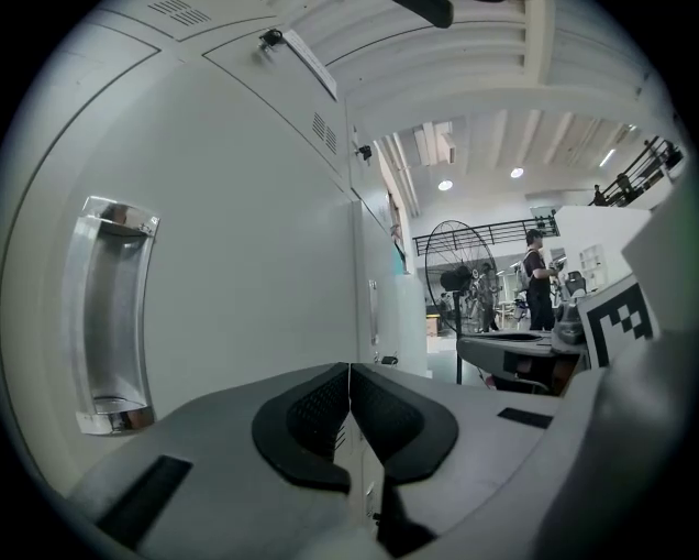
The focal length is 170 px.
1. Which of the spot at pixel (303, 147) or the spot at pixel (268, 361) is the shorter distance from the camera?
spot at pixel (268, 361)
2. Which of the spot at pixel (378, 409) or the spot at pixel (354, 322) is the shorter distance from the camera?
spot at pixel (378, 409)
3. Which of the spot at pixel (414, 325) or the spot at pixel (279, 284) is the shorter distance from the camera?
spot at pixel (279, 284)
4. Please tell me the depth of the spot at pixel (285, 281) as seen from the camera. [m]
0.135
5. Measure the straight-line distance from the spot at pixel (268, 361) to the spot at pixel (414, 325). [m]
0.492
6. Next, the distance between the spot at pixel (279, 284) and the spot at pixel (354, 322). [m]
0.130
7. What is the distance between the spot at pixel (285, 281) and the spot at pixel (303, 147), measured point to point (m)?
0.174
